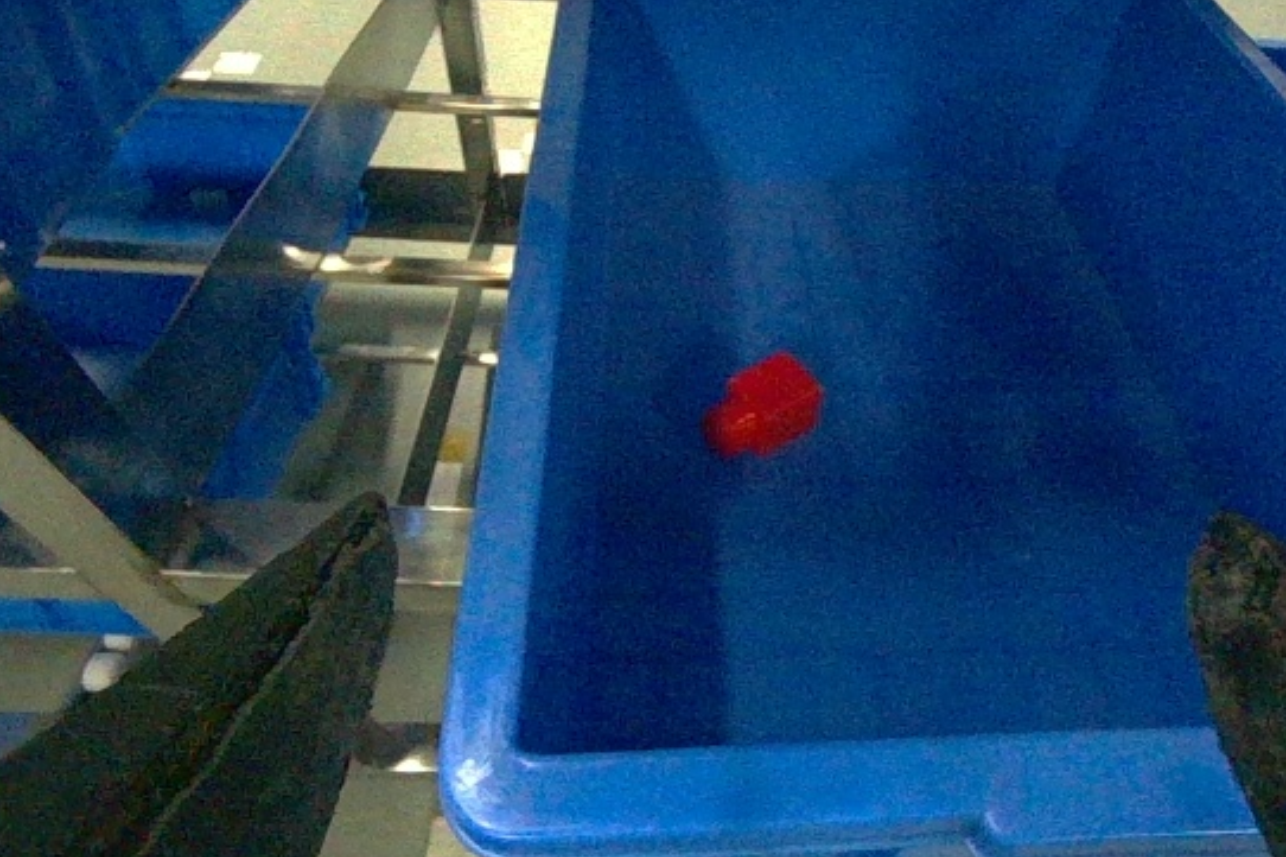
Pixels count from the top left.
Query: Before the grasp: does the red block at <765, 409> fit within a 7 cm grip aperture?
Result: yep
Query: what length is the red block at <765, 409>
Use cm. Leave out the unit.
Result: 6.3
